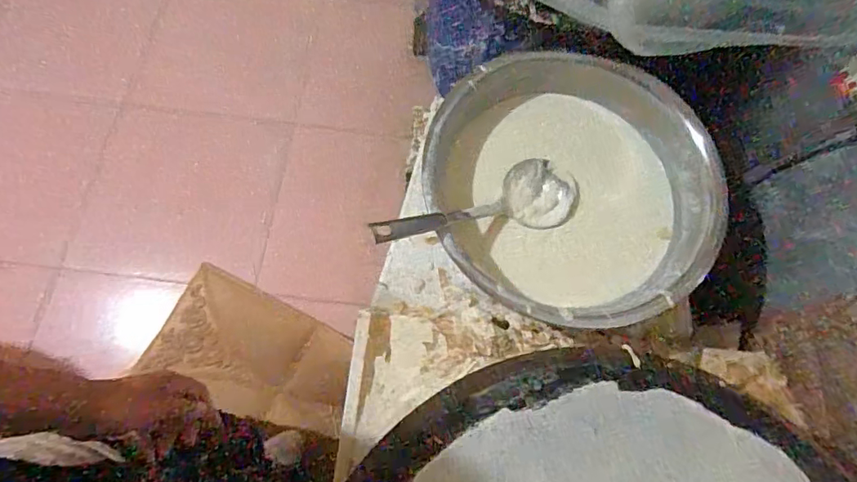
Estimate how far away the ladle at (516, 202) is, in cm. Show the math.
Endpoints: (368, 225), (576, 207)
Real span ≈ 28.4 cm
Apparent span = √((576 − 368)² + (225 − 207)²) = 209 px
Focal length ≈ 510 px
Depth = focal length × real span ÷ apparent span = 510 × 28.4 ÷ 209 = 69.3 cm
